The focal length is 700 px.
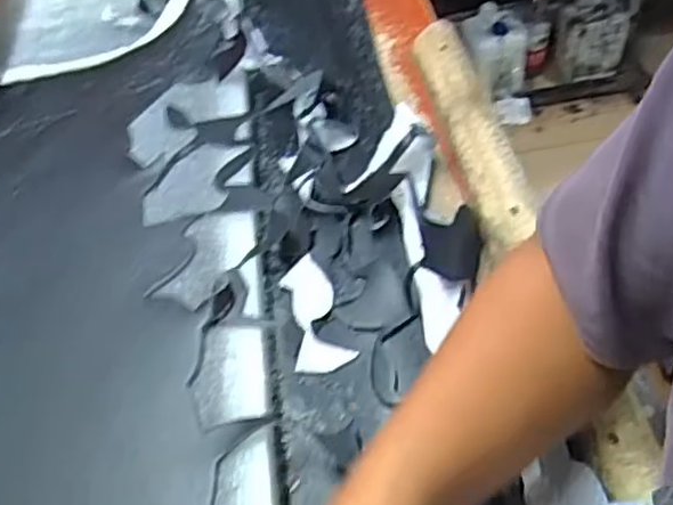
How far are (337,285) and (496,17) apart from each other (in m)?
1.864

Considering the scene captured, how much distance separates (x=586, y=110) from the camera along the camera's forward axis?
2.256 m

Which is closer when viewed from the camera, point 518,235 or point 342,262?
point 518,235

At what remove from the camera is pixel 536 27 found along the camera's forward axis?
224.7 centimetres

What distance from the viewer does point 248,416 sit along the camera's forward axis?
46.3cm

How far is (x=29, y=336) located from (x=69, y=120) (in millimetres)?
294

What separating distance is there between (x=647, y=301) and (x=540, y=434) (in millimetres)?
85

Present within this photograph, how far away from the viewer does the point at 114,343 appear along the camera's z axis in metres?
0.519

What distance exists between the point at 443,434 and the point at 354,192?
34.6 centimetres

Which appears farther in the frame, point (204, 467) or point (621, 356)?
point (204, 467)

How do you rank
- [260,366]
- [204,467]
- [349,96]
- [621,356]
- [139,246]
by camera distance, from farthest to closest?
[349,96] → [139,246] → [260,366] → [204,467] → [621,356]

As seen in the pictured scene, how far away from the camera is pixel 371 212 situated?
0.608 meters

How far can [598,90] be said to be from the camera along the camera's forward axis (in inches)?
89.47

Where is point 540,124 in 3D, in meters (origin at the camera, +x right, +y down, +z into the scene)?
(0.625, -0.386, 2.235)

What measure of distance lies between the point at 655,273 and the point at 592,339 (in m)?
0.051

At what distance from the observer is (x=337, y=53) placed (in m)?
0.795

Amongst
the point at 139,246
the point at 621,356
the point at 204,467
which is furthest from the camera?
the point at 139,246

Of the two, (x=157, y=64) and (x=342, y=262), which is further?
(x=157, y=64)

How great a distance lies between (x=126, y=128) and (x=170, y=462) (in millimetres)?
389

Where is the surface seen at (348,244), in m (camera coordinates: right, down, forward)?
(0.009, -0.005, 0.604)

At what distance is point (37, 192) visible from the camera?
66.1 centimetres

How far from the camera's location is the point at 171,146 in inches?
26.29

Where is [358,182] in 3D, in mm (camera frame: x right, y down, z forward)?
(19, -61, 646)
